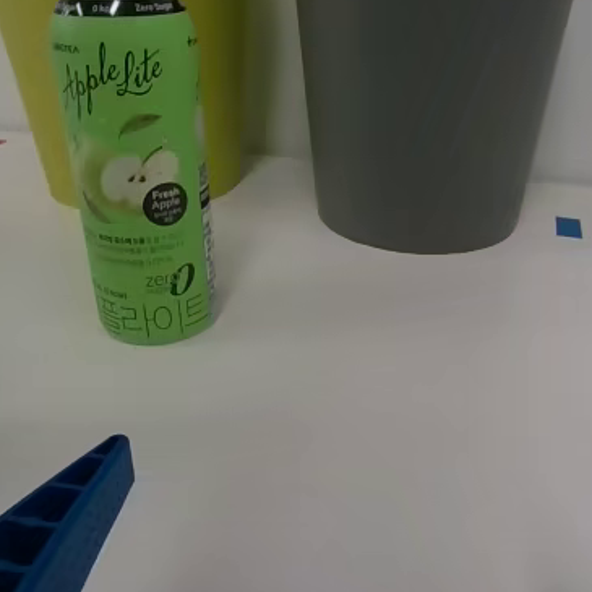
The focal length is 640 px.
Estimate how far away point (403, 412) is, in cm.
29.4
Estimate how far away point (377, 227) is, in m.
0.437
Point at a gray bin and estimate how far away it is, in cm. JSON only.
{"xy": [430, 39], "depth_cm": 36.3}
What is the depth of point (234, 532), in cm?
23.1
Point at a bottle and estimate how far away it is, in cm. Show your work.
Location: (127, 68)
Endpoints: (65, 124), (200, 109)
Span in pixels = sqrt((200 - 65)^2 + (124 - 109)^2) = 136 px
Real span: about 5.9 cm
Distance from the camera = focal length * real span / span in pixels = 640 * 5.9 / 136 = 27.8 cm
